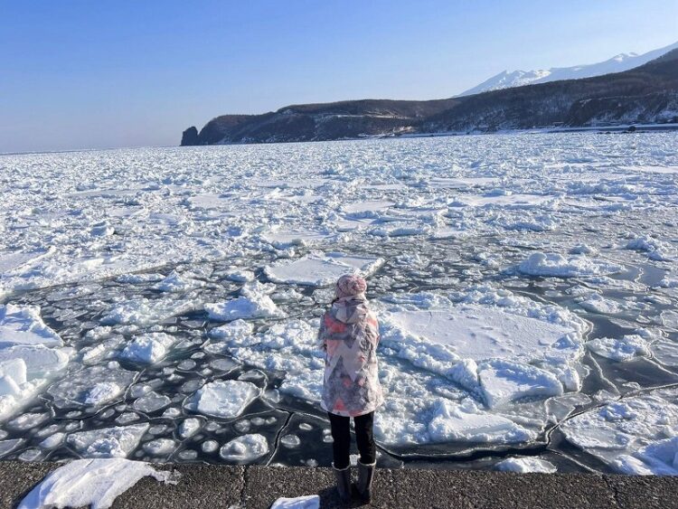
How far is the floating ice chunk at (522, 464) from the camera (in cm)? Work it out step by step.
Edges: (495, 466), (555, 466)
Real size ≈ 29.3 cm
Size in the image = 555 - 495 = 60 px
Focal length ≈ 490 px
Depth = focal length × real size / size in the image = 490 × 29.3 / 60 = 239.3 cm
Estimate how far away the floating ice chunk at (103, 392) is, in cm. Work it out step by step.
Edges: (84, 400), (121, 389)
Real size ≈ 24.9 cm
Size in the image = √((121 - 84)² + (400 - 389)²) = 39 px
Depth = focal length × real size / size in the image = 490 × 24.9 / 39 = 312.8 cm
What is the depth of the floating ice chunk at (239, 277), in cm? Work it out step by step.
Edges: (226, 275), (255, 277)
Real size ≈ 32.5 cm
Size in the image = √((255 - 226)² + (277 - 275)²) = 29 px
Depth = focal length × real size / size in the image = 490 × 32.5 / 29 = 549.1 cm
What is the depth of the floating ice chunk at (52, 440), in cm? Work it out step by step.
Edges: (42, 448), (65, 433)
Real size ≈ 14.8 cm
Size in the image = √((65 - 42)² + (448 - 433)²) = 27 px
Depth = focal length × real size / size in the image = 490 × 14.8 / 27 = 268.6 cm
